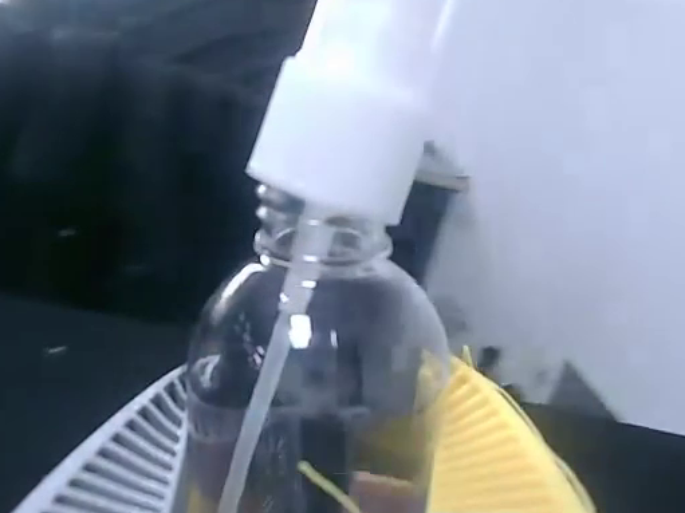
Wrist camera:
distance from camera to the point at (477,489): 92 millimeters
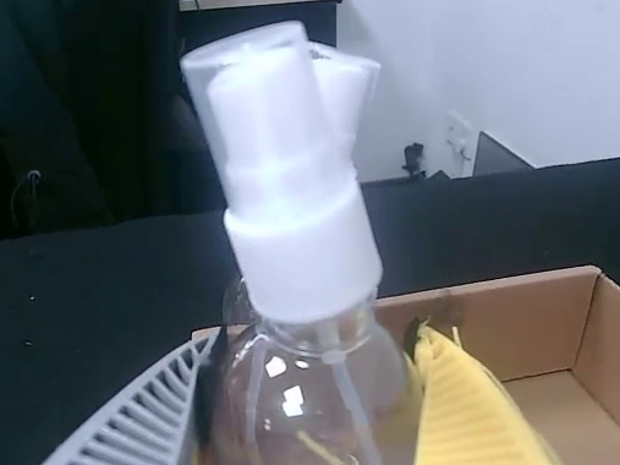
distance from camera to the point at (199,25): 1369 millimeters
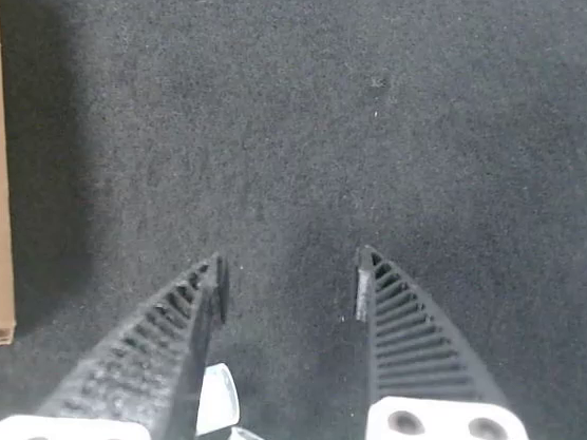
distance from camera to the point at (408,406): 81 millimeters
